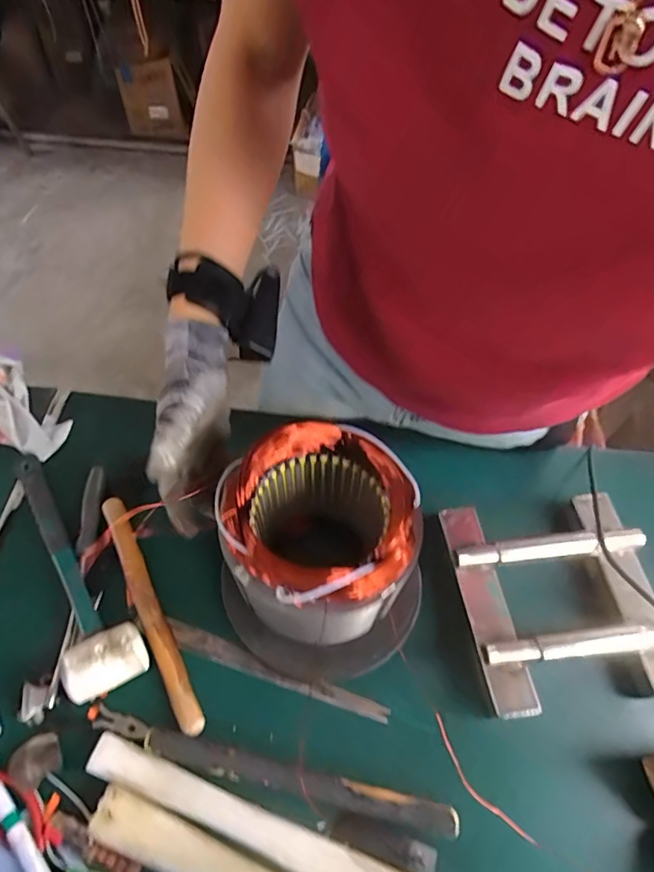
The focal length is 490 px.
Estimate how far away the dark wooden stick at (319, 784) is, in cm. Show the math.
Endpoints: (145, 741), (459, 825)
Actual size ≈ 27.7 cm
Apparent size = √((459 - 145)² + (825 - 741)²) = 325 px
Depth = focal length × actual size / apparent size = 490 × 27.7 / 325 = 41.8 cm
